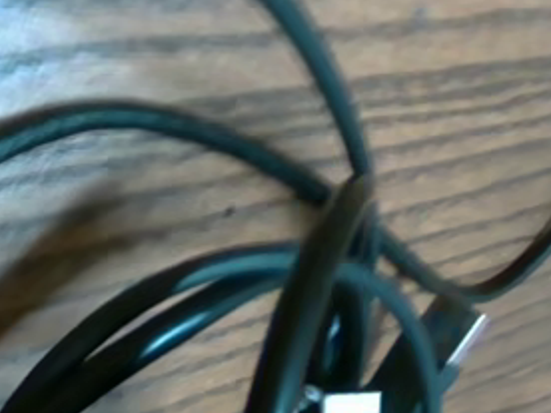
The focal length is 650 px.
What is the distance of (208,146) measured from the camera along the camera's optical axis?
115 millimetres

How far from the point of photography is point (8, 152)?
0.090m

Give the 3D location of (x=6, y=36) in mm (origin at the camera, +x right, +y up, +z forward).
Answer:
(-38, 24, 91)

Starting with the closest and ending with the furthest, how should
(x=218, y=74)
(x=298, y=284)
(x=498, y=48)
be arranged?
(x=298, y=284) → (x=218, y=74) → (x=498, y=48)

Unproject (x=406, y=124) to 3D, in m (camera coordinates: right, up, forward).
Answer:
(0.029, 0.018, 0.147)

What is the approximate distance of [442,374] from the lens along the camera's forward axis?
0.541 ft

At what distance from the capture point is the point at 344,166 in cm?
13.7

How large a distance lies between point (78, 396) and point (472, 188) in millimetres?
111

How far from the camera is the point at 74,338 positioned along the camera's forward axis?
10.3cm

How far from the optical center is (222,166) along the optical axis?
0.119 metres

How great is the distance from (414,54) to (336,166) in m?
0.031

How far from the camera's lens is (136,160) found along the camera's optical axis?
0.108 metres

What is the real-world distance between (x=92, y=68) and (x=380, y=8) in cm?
6.3

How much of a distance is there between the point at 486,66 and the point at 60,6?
105 mm

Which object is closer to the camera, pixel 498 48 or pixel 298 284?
pixel 298 284

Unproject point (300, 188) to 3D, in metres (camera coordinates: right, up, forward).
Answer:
(0.005, 0.003, 0.130)

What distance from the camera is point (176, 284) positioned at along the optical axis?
0.110 meters

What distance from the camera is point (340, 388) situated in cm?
13.2

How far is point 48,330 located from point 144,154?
0.033 metres

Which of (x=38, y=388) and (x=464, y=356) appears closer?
(x=38, y=388)

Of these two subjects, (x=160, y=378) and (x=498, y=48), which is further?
(x=498, y=48)

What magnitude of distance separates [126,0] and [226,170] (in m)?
0.034

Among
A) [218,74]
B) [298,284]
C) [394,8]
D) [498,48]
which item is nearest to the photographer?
[298,284]
